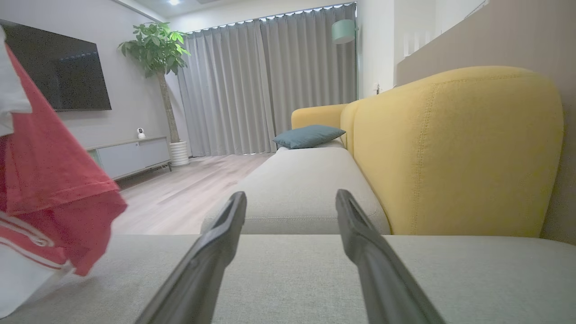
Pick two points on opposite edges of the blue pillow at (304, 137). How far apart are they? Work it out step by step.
Real size ~ 51.6 cm
Edges: (278, 144), (340, 129)
Apparent size = sqrt((340 - 278)**2 + (144 - 129)**2) = 64 px
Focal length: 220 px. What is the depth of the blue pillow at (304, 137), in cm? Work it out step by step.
Distance = focal length * real size / apparent size = 220 * 51.6 / 64 = 177.4 cm
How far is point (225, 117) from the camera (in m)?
3.888
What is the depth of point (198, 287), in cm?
6.5
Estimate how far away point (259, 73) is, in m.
3.595
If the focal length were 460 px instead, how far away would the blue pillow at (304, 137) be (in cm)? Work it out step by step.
Distance = focal length * real size / apparent size = 460 * 51.6 / 64 = 370.9 cm
